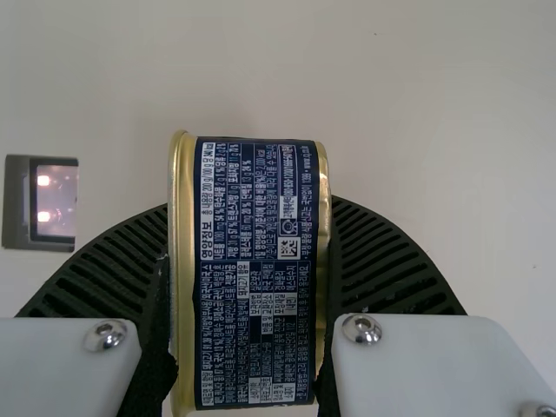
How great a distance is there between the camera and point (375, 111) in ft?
0.75

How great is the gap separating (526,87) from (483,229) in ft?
0.32

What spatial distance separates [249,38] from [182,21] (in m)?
0.05

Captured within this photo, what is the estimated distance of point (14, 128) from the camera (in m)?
0.25

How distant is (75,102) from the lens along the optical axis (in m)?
0.24

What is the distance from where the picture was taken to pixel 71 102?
0.804ft

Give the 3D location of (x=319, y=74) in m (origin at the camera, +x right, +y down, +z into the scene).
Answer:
(0.028, -0.089, 0.233)

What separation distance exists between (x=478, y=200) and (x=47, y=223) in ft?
1.00

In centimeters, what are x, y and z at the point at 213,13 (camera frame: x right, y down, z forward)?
(-4.6, -13.4, 23.8)

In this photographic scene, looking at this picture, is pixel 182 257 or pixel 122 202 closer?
pixel 182 257

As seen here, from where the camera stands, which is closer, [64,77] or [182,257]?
[182,257]

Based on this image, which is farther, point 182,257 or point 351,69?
point 351,69

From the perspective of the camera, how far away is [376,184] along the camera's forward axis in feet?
0.75

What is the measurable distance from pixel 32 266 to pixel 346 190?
0.23 meters

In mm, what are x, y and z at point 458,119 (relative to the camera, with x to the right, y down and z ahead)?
(122, -57, 229)

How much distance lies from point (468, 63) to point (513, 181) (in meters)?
0.08

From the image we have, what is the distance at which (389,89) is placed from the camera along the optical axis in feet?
0.75

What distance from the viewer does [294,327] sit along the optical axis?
0.11m

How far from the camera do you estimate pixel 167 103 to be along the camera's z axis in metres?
0.24

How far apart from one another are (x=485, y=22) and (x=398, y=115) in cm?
8.3

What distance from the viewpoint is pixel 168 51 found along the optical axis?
241 mm
